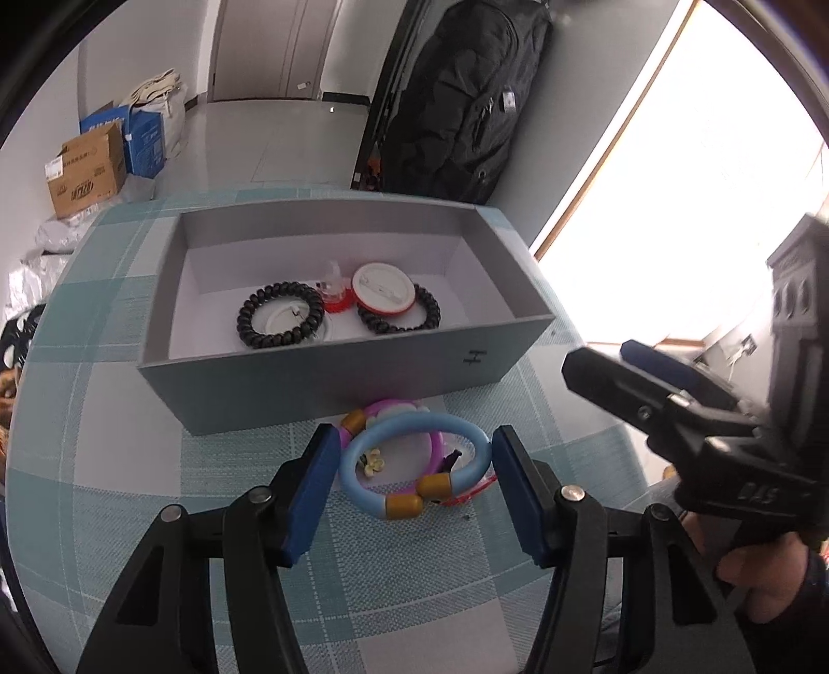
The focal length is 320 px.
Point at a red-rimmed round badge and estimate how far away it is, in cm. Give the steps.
Location: (381, 289)
Opposite edges: (354, 274), (413, 304)
Apparent size = sqrt((413 - 354)**2 + (304 - 274)**2) = 66 px
Real size ~ 4.2 cm
Distance = focal length * real size / apparent size = 320 * 4.2 / 66 = 20.4 cm
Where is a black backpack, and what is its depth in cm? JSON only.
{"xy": [465, 97], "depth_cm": 33.6}
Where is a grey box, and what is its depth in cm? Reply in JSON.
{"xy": [217, 384], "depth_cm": 9.9}
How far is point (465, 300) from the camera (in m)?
0.22
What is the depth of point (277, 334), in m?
0.16
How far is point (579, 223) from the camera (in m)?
0.40
